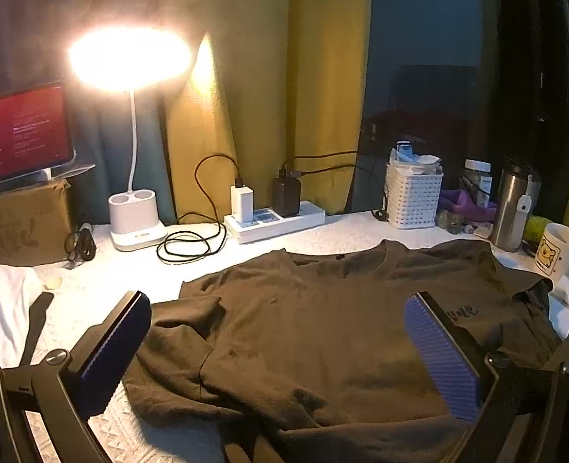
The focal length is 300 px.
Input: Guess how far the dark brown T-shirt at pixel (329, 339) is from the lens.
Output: ~31.7 centimetres
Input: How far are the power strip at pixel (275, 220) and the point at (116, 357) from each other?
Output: ~47.1 centimetres
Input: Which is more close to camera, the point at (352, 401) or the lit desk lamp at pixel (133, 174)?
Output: the point at (352, 401)
